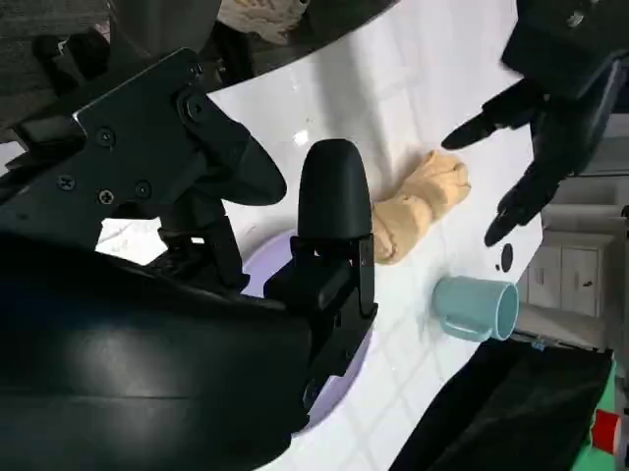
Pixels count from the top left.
What depth would a depth sensor at the camera report for the spot at pixel column 439, row 207 (millimetres)? A rough figure will do.
approximately 465mm
What distance is the towel at column 418, row 206 from the camera at (millimetres)? A rough figure will do.
approximately 443mm
Camera distance of the spot at pixel column 545, row 54 (millimetres)? A rough figure will do.
approximately 235mm
At what distance from the camera does the spot at pixel column 604, row 53 appear (millimetres)? A rough figure will do.
approximately 221mm
I want to know how far the spot at pixel column 166, row 70 is from the camera. Use millimetres. A rough figure will do.
approximately 86mm
If you measured from the camera, would the spot at pixel column 60, row 88 or the spot at pixel column 592, row 99 be closer?
the spot at pixel column 592, row 99
camera to the spot at pixel column 537, row 23 distance pls
Use millimetres. A rough figure will do.
approximately 229mm
